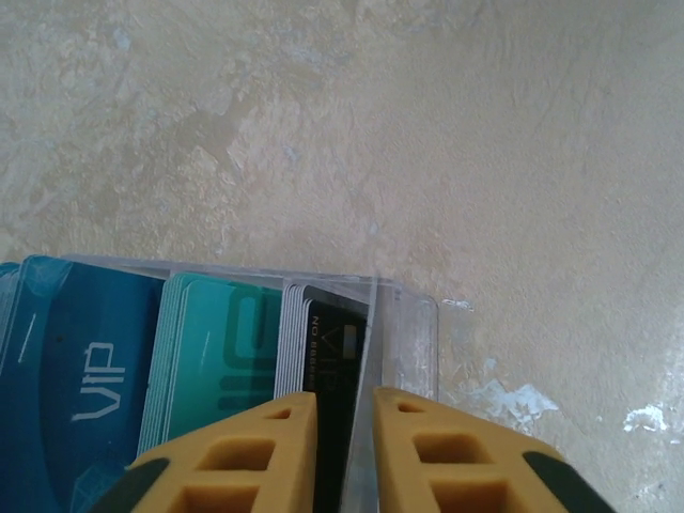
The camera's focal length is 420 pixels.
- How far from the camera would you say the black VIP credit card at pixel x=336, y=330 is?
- Roughly 0.129 m.
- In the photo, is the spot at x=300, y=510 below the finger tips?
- Yes.
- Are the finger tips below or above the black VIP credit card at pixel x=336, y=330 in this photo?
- Below.
